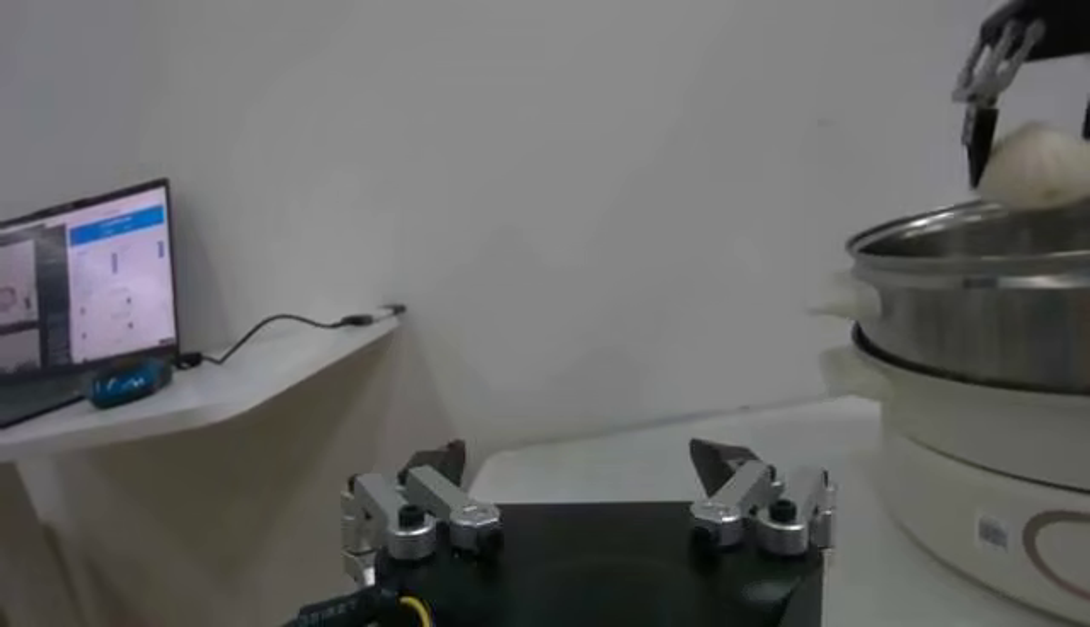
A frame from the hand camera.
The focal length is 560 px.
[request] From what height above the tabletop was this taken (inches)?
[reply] 11.4
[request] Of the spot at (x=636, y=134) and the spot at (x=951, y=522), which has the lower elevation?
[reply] spot at (x=951, y=522)
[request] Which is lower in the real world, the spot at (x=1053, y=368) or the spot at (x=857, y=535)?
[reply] spot at (x=857, y=535)
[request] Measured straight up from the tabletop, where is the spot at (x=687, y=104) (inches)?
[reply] 14.7
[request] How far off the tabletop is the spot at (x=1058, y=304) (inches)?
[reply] 7.7
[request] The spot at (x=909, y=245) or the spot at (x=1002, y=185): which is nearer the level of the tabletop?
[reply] spot at (x=909, y=245)
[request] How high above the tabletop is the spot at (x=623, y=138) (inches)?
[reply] 13.9
